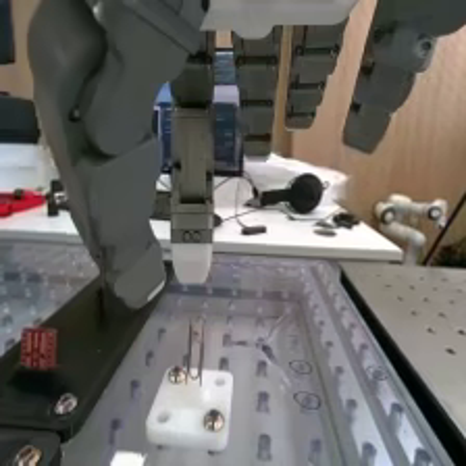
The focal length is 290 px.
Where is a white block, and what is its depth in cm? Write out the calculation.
Location: (177, 415)
Opposite edges: (151, 406), (230, 412)
Size in the image = sqrt((230 - 151)**2 + (412 - 406)**2) = 79 px
True size ~ 4.0 cm
Depth = focal length * true size / size in the image = 290 * 4.0 / 79 = 14.7 cm
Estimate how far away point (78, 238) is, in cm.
66.0
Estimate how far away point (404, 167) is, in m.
2.429
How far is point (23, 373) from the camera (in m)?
0.157
